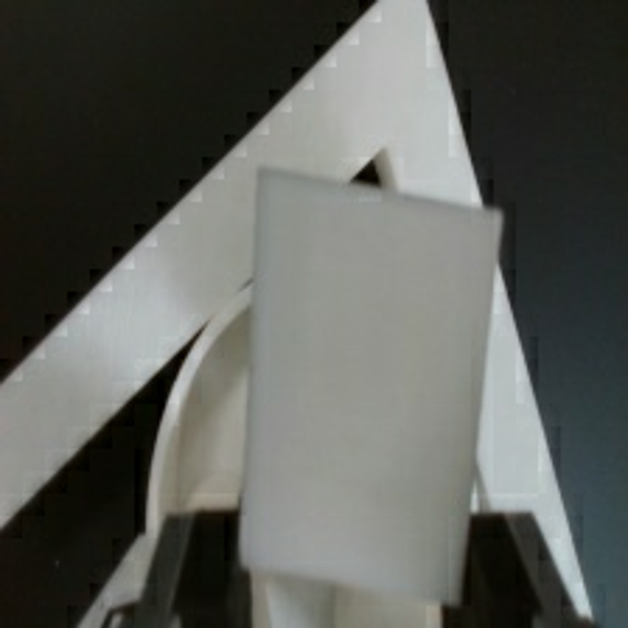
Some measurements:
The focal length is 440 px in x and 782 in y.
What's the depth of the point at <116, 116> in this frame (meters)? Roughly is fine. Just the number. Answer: 0.15
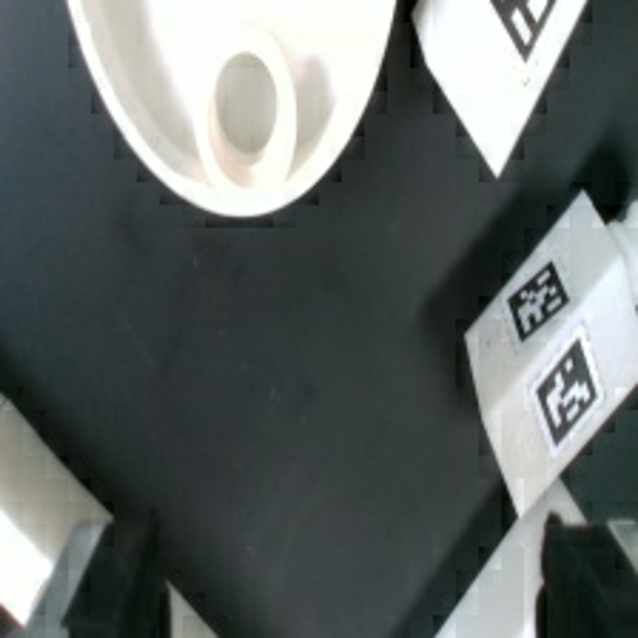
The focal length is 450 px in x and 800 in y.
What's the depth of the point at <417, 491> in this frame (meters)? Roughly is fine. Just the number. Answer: 0.22
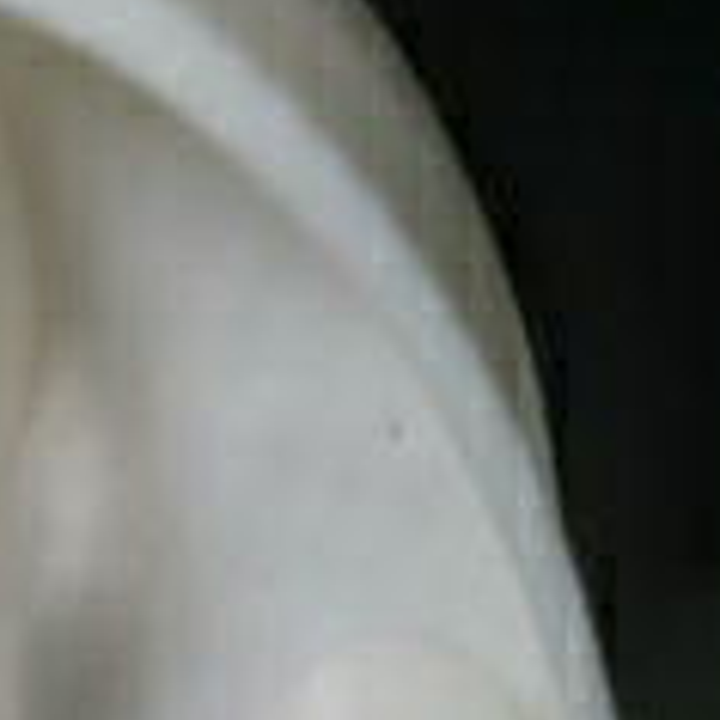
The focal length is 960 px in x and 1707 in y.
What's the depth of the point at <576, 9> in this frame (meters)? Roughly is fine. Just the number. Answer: 0.08
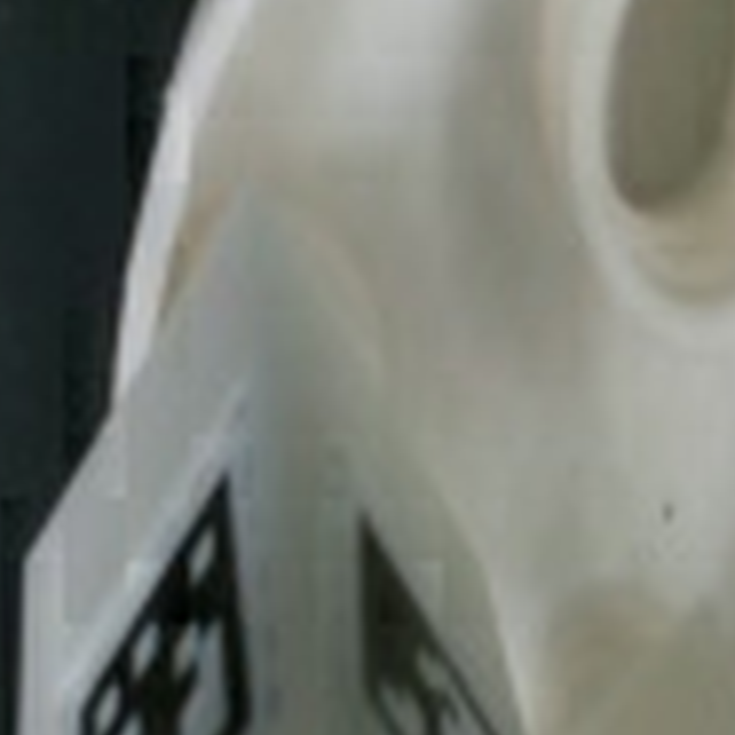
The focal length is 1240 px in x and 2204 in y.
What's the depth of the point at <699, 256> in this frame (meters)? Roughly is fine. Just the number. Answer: 0.15
